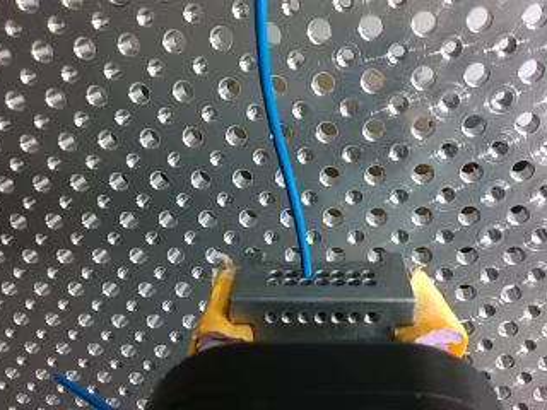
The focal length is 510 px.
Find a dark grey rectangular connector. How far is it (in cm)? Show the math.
Location: (349, 303)
Edges: (231, 298), (412, 298)
Span in the image = 412 − 231 = 181 px
True span ≈ 4.0 cm
Depth = focal length × true span ÷ span in the image = 510 × 4.0 ÷ 181 = 11.3 cm
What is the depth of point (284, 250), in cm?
24.7
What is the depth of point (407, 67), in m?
0.203
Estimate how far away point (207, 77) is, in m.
0.216
